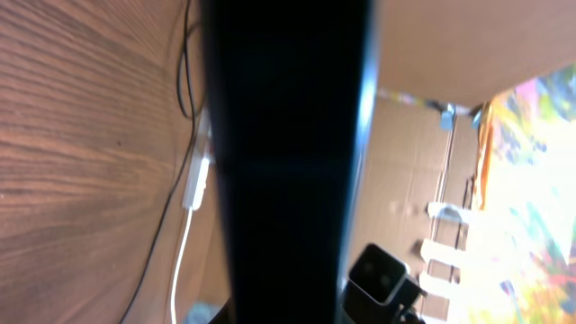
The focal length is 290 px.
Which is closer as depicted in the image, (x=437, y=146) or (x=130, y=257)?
(x=130, y=257)

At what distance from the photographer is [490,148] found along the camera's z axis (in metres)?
1.05

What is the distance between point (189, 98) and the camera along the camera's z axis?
0.50 metres

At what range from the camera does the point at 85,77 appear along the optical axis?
0.25 m

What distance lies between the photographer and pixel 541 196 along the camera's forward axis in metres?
1.05

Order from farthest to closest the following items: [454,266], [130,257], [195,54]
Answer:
[454,266], [195,54], [130,257]

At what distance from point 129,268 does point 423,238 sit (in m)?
0.95

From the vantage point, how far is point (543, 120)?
1062 mm

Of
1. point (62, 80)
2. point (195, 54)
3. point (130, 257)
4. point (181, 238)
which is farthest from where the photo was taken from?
point (181, 238)

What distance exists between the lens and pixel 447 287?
3.373 feet

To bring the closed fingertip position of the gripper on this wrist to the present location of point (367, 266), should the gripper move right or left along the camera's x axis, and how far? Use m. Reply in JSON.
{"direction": "right", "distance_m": 0.073}

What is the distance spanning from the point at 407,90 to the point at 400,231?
487mm

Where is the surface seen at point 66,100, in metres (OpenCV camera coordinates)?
(-0.177, -0.049, 0.230)

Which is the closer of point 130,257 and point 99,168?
point 99,168

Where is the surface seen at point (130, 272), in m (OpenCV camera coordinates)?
(-0.224, 0.154, 0.409)

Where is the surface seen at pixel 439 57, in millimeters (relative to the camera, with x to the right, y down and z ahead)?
(371, -259, 714)

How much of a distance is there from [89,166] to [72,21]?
12.6 centimetres

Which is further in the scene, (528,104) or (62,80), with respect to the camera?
(528,104)

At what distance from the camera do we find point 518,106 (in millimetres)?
1061

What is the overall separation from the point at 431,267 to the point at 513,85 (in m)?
0.64

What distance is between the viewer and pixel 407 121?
1045 millimetres

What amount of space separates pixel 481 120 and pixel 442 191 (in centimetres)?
29.7

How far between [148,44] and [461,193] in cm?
107.6

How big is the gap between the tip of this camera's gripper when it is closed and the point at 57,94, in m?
0.23

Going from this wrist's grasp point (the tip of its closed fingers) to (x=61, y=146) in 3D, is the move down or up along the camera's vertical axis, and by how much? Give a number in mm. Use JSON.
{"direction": "up", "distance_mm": 47}

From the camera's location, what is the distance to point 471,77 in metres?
0.75

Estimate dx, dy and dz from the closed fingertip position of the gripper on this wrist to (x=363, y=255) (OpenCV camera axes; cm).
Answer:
(7.1, 5.3, 17.9)
